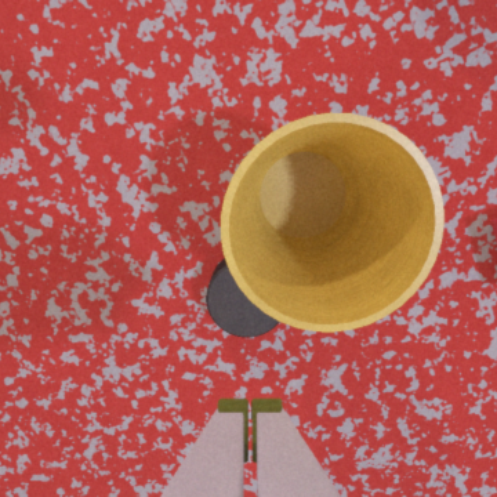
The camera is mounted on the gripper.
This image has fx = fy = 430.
**Question:** Work out how far left or right point (x=60, y=413) is from the claw. Roughly is fine. Spell it out.
**Answer:** Left: one hundred twenty-nine millimetres

**Question:** Are the gripper and the cylinder at (x=235, y=307) aligned to within 40 millimetres?
**Answer:** Yes

**Question:** With respect to the gripper, is the cup located on the left or on the right?
**Answer:** Right

